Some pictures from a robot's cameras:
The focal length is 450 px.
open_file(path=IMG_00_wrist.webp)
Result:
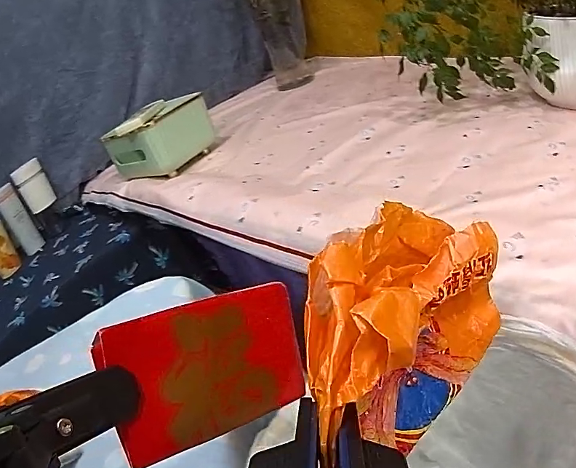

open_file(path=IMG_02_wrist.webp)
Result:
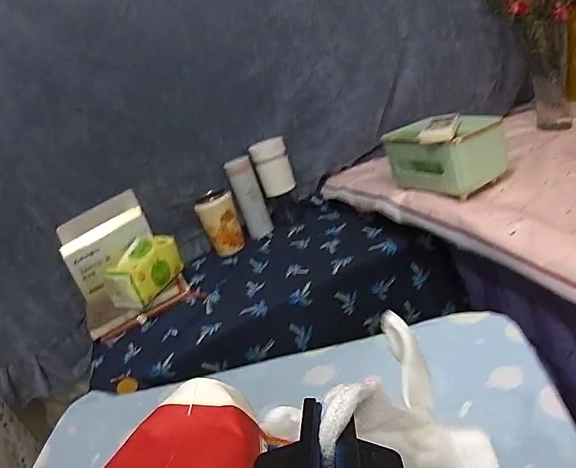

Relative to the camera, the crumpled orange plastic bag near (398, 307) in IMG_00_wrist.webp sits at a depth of 4.5 in.
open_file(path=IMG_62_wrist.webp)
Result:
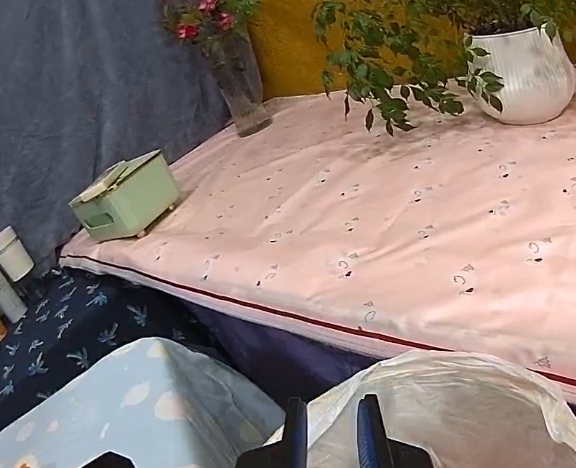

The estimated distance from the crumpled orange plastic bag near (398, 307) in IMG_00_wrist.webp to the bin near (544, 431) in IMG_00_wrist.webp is 10.7 in.
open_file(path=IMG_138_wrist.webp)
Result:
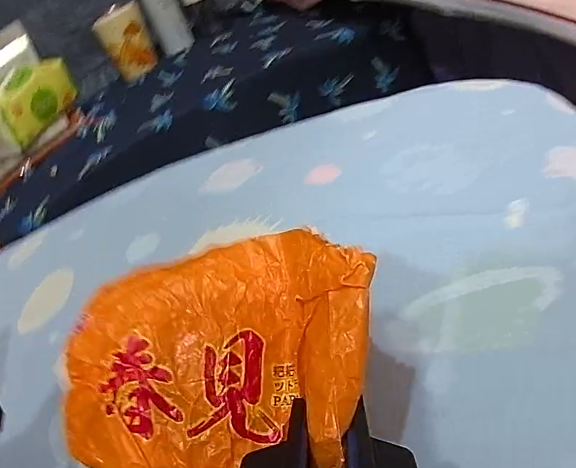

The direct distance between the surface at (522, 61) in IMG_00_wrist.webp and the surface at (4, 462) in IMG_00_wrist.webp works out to 25.5 in.
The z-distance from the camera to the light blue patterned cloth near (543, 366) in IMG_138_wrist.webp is 5.3 in.
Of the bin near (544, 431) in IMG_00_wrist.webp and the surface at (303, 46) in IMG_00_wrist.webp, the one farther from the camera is the surface at (303, 46) in IMG_00_wrist.webp.
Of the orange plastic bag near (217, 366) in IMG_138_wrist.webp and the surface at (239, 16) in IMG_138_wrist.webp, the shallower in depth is the orange plastic bag near (217, 366) in IMG_138_wrist.webp.
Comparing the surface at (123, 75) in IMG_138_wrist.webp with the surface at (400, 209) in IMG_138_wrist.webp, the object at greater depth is the surface at (123, 75) in IMG_138_wrist.webp.
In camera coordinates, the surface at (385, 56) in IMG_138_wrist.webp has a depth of 23.9 in.
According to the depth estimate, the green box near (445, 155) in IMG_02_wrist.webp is 26.9 in from the camera.
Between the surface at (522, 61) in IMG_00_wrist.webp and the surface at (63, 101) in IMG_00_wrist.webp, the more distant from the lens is the surface at (63, 101) in IMG_00_wrist.webp.
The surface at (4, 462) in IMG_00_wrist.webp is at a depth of 2.8 in.
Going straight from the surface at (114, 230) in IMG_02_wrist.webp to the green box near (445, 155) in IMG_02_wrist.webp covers 27.5 in.
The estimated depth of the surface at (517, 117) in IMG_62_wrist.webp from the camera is 21.5 in.
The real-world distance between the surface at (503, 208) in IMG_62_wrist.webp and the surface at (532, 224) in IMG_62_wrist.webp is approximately 1.8 in.
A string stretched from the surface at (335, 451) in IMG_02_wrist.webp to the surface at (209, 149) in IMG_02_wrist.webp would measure 38.5 in.
